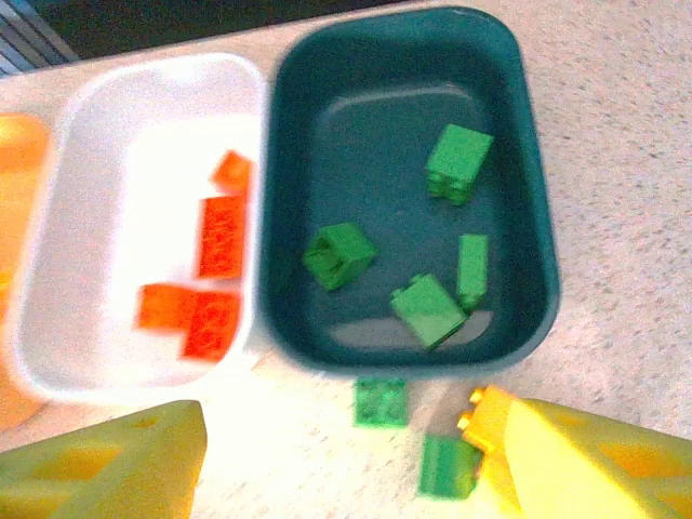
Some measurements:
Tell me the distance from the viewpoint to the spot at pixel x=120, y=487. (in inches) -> Somewhere near 2.4 in.
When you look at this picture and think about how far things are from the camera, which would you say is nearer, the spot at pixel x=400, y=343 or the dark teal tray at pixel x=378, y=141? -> The spot at pixel x=400, y=343.
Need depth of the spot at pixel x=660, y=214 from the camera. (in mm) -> Depth: 281 mm.
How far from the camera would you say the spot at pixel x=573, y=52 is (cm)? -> Somewhere near 33.3 cm.
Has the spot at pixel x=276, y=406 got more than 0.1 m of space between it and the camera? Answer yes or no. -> yes
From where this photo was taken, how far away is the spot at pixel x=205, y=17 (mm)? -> Maybe 393 mm.
